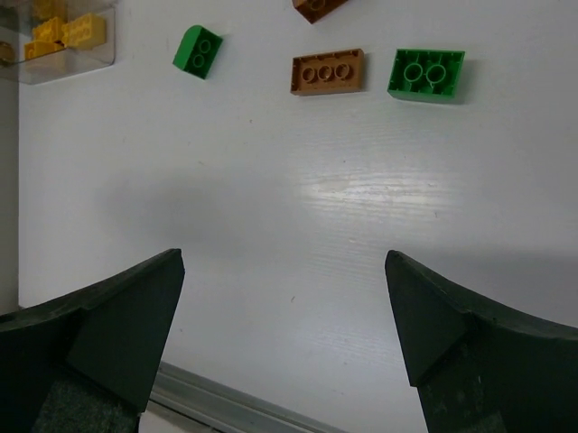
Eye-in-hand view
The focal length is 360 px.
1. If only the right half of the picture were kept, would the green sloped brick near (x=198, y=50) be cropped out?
yes
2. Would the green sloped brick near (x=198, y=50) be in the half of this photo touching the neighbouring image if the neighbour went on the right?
no
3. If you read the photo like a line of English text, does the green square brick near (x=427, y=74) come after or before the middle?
after
